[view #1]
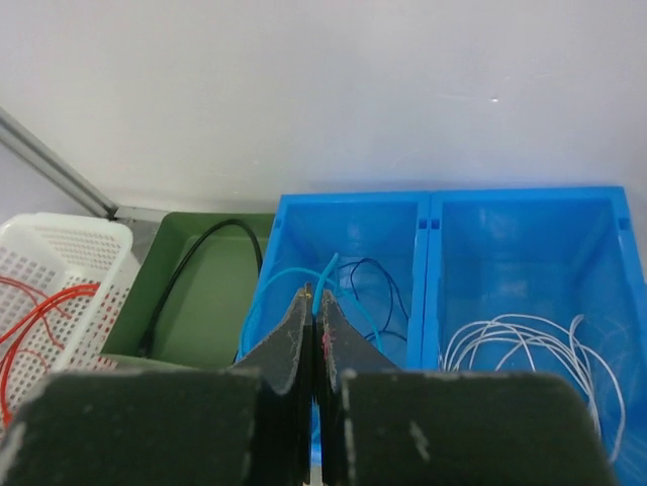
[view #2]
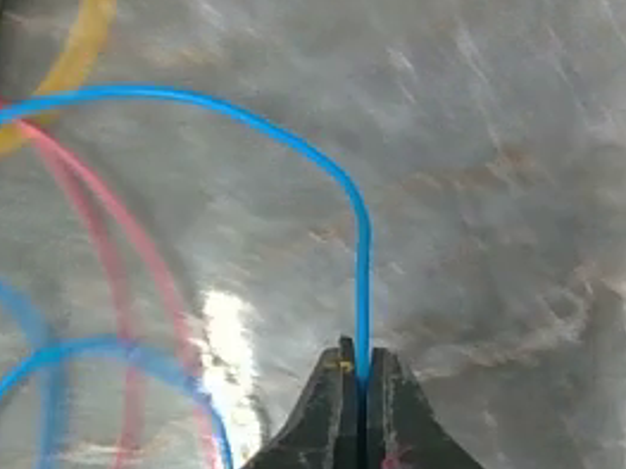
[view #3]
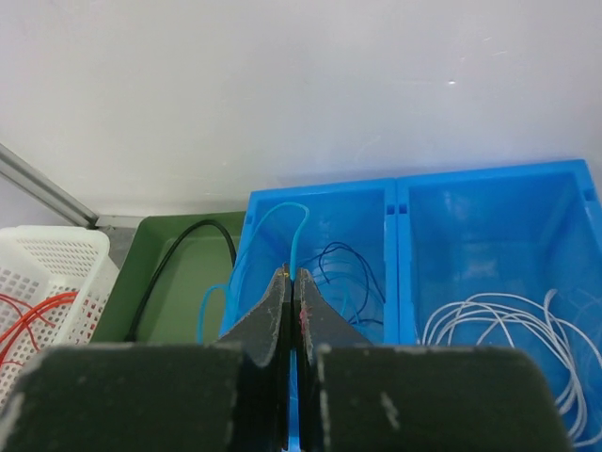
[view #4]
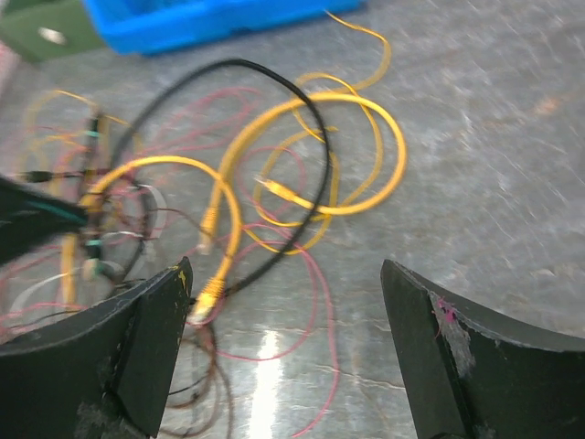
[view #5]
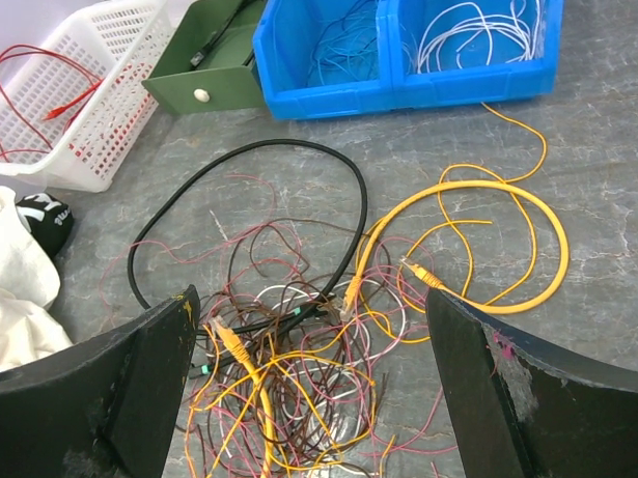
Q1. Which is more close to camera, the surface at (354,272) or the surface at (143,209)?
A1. The surface at (354,272).

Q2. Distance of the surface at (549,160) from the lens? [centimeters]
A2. 38.6 centimetres.

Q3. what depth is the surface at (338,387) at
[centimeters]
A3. 34.5 centimetres.

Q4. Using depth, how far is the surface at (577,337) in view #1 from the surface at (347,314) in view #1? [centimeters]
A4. 22.3 centimetres.

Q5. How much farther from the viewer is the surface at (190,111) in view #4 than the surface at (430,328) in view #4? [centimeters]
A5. 30.3 centimetres.

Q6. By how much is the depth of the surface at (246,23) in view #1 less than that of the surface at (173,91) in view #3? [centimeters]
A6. 5.4 centimetres.

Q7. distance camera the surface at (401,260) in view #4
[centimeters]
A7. 28.1 centimetres.

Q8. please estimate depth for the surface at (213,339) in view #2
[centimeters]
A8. 17.9 centimetres.

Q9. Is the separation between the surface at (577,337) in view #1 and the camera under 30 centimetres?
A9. No.

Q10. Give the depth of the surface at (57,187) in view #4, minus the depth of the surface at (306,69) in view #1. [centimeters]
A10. 9.6 centimetres.

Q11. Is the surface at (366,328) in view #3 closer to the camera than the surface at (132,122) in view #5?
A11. Yes.

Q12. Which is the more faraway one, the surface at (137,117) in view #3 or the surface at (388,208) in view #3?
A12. The surface at (137,117) in view #3.

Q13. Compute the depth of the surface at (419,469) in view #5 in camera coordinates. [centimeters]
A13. 29.8 centimetres.

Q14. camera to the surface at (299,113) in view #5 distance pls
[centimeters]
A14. 49.5 centimetres.

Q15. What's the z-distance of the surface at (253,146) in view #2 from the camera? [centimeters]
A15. 17.8 centimetres.

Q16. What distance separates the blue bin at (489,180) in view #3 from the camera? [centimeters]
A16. 32.2 centimetres.

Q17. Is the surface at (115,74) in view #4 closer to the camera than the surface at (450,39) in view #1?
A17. No.

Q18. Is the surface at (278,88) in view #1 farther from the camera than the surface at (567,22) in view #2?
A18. Yes.

